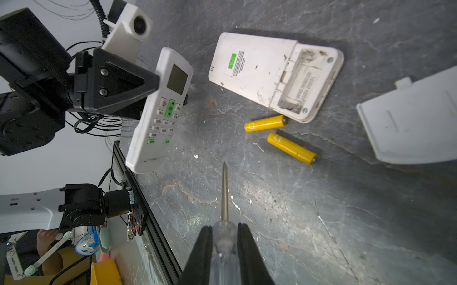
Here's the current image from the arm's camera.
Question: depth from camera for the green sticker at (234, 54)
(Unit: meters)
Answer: 0.18

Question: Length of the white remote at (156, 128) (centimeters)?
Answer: 14

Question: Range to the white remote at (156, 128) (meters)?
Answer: 0.19

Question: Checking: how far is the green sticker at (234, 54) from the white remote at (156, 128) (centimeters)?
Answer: 12

